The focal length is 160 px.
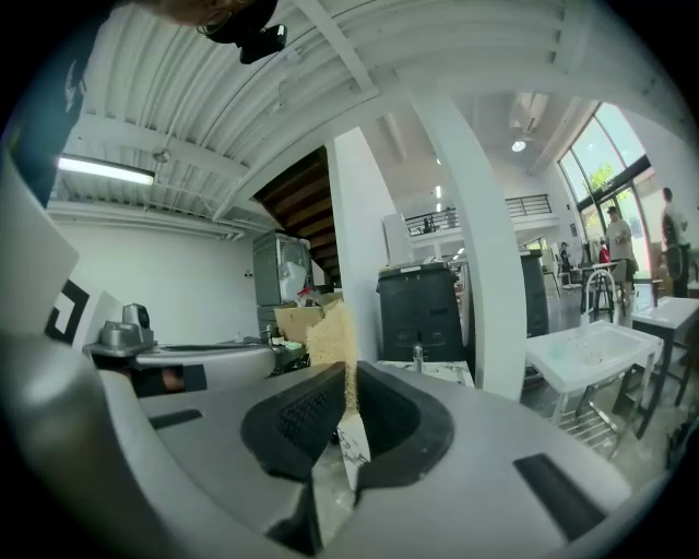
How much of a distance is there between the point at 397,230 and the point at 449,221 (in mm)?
4189

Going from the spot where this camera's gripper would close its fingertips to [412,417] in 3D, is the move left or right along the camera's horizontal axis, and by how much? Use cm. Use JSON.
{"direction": "right", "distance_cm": 3.3}

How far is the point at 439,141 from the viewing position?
675mm

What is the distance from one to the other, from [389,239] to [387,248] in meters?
0.125

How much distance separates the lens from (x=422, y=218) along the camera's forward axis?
5479 mm

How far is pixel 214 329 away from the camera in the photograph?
242.9cm

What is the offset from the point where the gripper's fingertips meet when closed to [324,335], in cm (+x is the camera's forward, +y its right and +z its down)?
(1.0, -1.3, -1.3)

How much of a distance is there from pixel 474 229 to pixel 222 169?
242.6cm

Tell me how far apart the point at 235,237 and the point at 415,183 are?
16.773 feet

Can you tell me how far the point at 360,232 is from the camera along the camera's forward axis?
146.8 centimetres

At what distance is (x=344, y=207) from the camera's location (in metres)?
1.245

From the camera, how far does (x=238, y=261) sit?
3.032m

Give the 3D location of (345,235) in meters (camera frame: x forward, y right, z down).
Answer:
(1.215, -0.049, -0.347)

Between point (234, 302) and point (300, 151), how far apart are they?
289.9 centimetres

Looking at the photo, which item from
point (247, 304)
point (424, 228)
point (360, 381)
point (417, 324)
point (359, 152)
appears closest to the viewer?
point (360, 381)

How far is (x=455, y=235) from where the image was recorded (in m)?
4.862

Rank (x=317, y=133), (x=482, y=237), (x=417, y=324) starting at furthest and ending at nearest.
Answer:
(x=317, y=133), (x=417, y=324), (x=482, y=237)

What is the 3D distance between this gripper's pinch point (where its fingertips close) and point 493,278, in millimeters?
803

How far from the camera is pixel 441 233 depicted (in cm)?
508.8

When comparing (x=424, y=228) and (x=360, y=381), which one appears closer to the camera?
(x=360, y=381)

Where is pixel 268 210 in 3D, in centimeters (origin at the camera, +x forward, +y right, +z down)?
(223.6, -127.5, -108.2)

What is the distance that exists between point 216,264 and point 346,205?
2906mm

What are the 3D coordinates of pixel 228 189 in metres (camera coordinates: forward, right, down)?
(1.852, -1.757, -1.313)

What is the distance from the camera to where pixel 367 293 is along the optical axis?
1.409 m

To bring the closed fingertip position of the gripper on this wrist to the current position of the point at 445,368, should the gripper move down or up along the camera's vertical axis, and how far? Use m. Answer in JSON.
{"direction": "down", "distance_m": 0.363}

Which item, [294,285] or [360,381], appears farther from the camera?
[294,285]
